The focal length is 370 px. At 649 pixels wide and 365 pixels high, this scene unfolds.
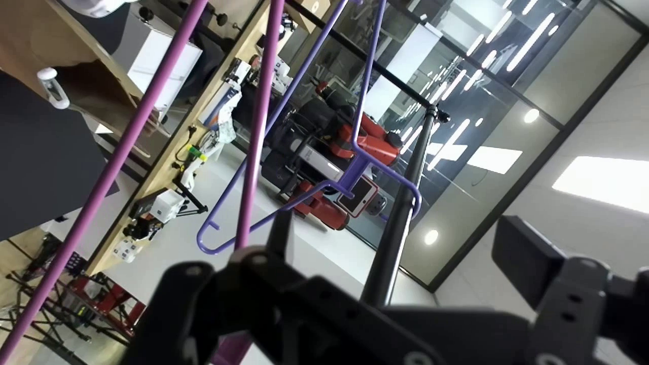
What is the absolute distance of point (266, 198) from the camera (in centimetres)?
253.4

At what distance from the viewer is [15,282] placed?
2734 mm

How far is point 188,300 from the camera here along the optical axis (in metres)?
0.09

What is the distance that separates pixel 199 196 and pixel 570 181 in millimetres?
2462

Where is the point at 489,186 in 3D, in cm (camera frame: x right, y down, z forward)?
(148.0, 2.1, 338.8)

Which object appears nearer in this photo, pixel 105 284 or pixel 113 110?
pixel 113 110

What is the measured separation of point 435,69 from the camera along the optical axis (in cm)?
359.1

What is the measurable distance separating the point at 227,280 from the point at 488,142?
12.575 ft

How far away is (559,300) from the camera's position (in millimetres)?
91

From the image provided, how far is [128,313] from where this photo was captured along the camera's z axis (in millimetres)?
3170

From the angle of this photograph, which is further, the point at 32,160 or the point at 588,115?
the point at 588,115

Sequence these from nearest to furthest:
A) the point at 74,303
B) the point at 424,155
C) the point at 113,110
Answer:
1. the point at 424,155
2. the point at 113,110
3. the point at 74,303

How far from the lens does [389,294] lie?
279 mm

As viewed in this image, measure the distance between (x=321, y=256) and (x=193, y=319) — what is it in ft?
7.60

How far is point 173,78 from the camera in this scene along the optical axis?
165.9 cm

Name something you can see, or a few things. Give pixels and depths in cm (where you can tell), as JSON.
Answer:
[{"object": "pink hanger", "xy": [258, 126]}, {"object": "rack", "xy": [394, 244], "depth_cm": 34.0}]

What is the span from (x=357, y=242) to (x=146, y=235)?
175.0cm

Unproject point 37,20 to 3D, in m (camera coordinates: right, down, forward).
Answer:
(-0.400, -0.227, 0.516)
